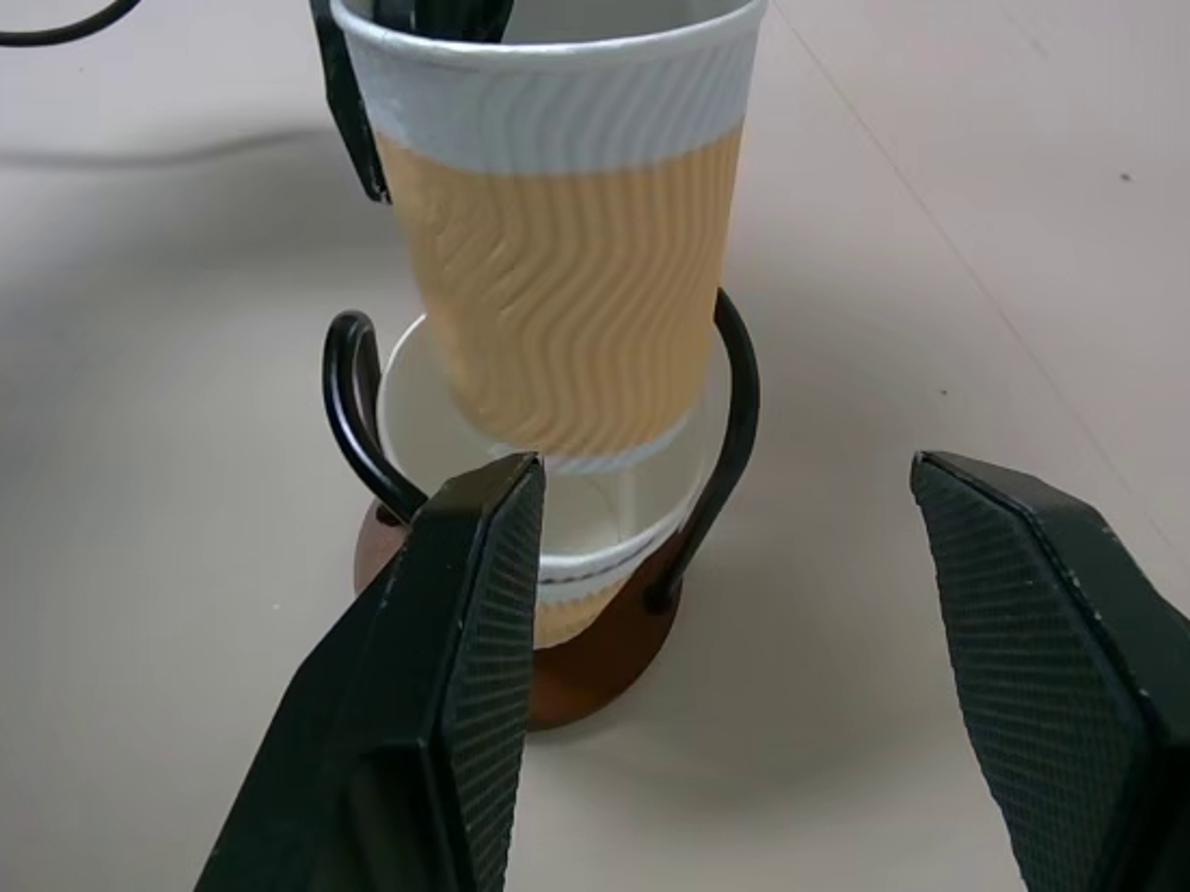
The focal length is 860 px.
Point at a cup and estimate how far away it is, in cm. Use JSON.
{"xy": [558, 158], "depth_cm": 12.9}
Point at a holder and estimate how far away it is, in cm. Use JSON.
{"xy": [588, 670], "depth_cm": 26.1}
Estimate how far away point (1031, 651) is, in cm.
7.4
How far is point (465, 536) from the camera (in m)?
0.076
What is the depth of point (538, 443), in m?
0.174
